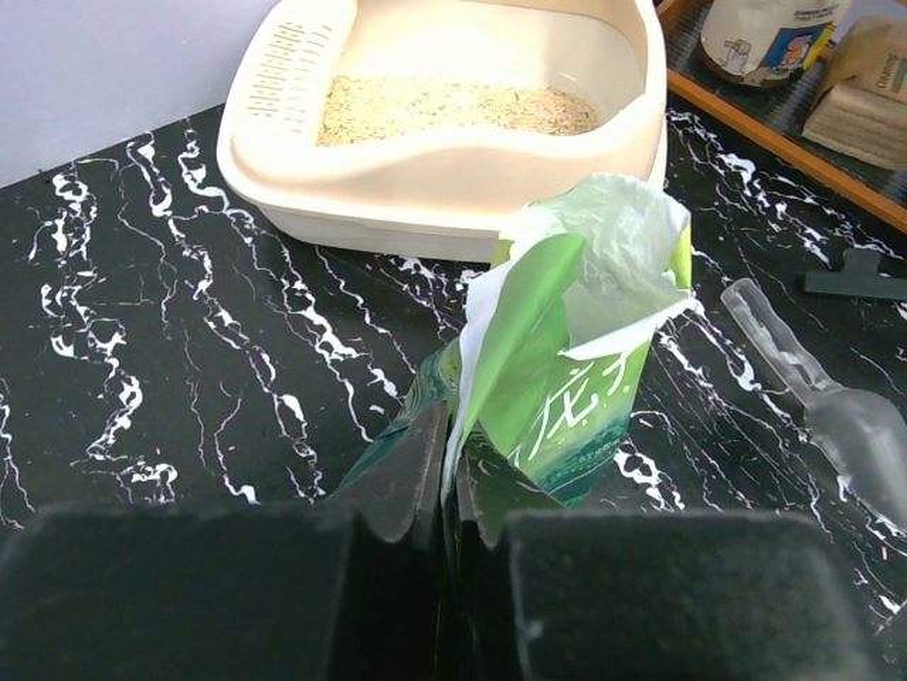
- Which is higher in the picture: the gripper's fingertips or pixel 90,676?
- In the picture, the gripper's fingertips appear higher than pixel 90,676.
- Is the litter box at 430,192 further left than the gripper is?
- Yep.
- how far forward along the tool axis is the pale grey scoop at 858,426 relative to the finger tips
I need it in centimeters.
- Estimated 13.9 cm.
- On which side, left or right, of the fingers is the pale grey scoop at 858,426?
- The pale grey scoop at 858,426? right.
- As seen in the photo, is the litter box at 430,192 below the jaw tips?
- Nope.
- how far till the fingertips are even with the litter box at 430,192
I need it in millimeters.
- Approximately 259 mm.
